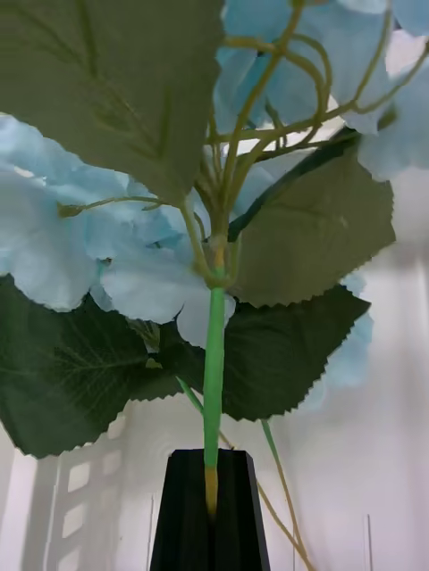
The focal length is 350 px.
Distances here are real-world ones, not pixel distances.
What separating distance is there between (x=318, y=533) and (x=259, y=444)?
7.1 cm

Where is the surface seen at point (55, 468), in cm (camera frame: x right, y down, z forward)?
(-9.5, 11.1, 21.0)

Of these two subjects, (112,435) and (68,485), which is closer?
(68,485)

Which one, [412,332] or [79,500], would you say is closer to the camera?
[79,500]

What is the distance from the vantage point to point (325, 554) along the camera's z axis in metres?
0.244

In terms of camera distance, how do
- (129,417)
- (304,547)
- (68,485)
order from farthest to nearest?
(129,417), (304,547), (68,485)

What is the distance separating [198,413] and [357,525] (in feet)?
0.450

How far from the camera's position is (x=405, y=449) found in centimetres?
25.4

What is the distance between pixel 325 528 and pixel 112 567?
0.163m

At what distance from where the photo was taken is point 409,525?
0.242 m

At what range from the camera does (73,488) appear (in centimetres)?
22.6

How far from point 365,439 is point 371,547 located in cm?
7.1

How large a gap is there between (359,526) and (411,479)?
0.050 m

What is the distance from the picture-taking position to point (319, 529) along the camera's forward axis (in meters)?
0.249

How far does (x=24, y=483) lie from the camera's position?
194 millimetres

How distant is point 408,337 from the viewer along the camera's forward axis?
27.3 centimetres

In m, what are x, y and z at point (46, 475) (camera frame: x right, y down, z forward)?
(-0.098, 0.112, 0.203)

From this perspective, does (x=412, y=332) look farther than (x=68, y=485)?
Yes

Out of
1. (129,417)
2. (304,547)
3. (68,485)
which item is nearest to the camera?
(68,485)

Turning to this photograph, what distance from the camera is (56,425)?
16.2cm

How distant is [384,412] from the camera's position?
0.860 feet

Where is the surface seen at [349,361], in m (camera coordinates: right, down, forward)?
(0.080, 0.045, 0.205)

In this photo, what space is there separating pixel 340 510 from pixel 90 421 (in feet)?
0.649
